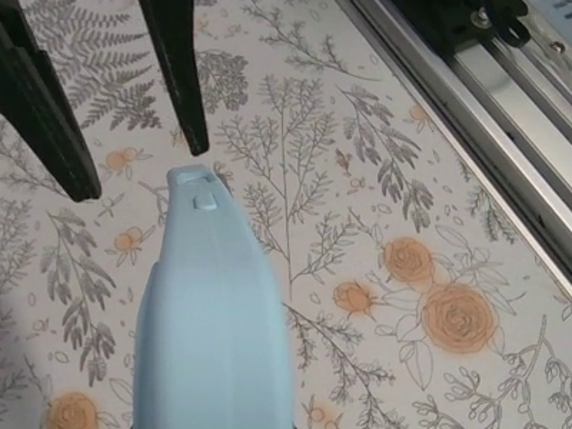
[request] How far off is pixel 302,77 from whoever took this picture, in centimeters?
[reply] I'd say 42.2 cm.
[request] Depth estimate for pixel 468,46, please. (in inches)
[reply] Maybe 17.2 in.
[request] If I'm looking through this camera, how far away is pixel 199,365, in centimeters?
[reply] I'd say 6.5 cm.
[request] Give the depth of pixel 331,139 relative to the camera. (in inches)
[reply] I'd say 15.7 in.
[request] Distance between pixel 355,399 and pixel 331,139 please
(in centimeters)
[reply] 16.1 cm or so.
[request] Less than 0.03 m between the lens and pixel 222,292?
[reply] no
